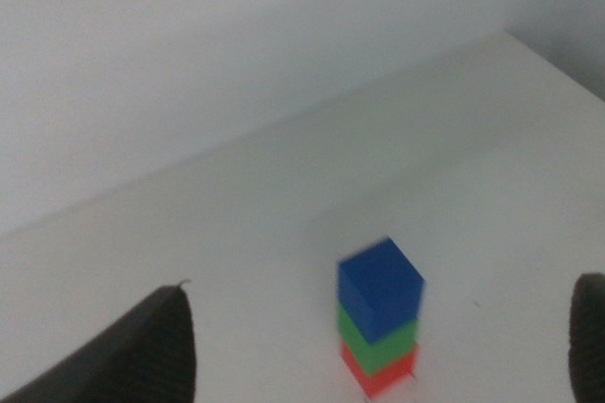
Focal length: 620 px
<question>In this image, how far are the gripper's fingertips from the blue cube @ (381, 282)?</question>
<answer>It measures 0.355 meters.</answer>
